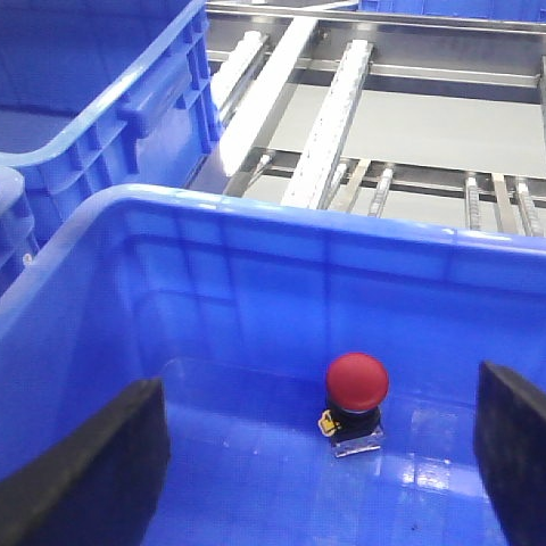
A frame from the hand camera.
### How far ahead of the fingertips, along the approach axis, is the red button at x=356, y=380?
187 mm

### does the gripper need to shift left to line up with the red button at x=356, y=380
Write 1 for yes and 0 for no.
0

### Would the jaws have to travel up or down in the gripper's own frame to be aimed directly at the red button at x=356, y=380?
down

